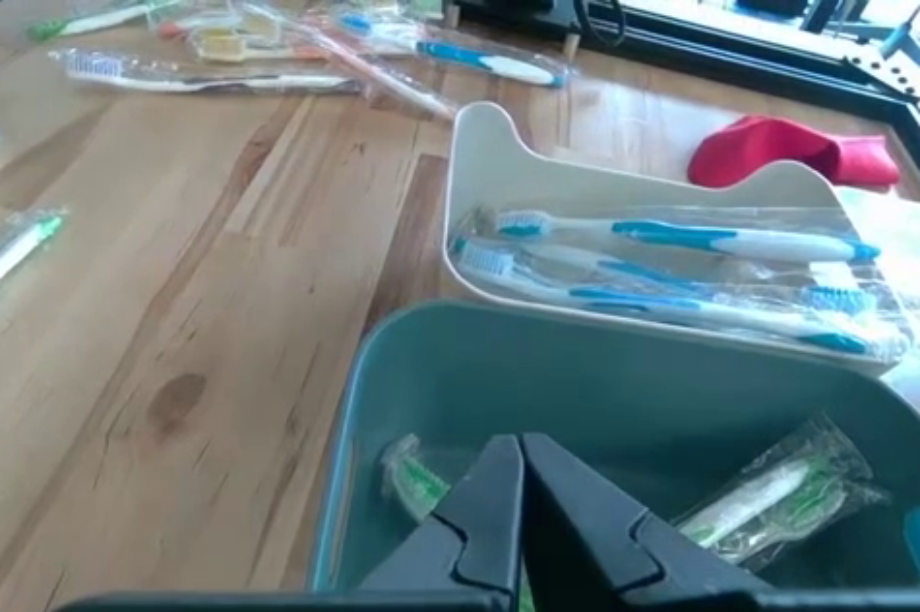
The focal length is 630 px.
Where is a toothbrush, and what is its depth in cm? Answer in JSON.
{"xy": [767, 244], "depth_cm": 28.7}
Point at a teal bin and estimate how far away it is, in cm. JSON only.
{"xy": [669, 407], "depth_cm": 24.5}
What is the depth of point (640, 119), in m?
0.493
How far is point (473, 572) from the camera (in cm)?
6.1
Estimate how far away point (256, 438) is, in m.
0.258
